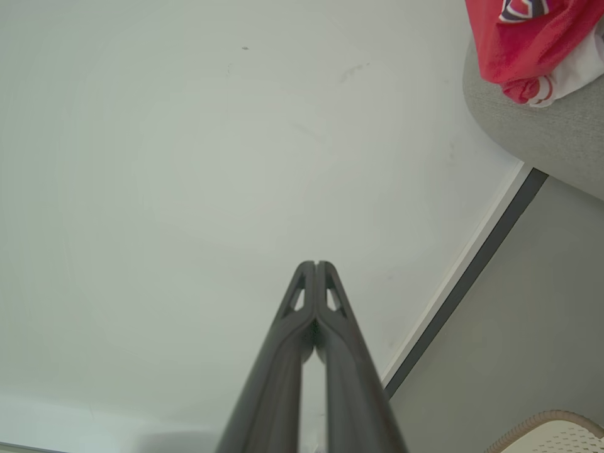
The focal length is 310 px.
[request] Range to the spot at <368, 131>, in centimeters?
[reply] 54.2 cm
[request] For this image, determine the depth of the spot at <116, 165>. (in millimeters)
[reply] 567 mm
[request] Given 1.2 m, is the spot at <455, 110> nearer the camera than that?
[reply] Yes
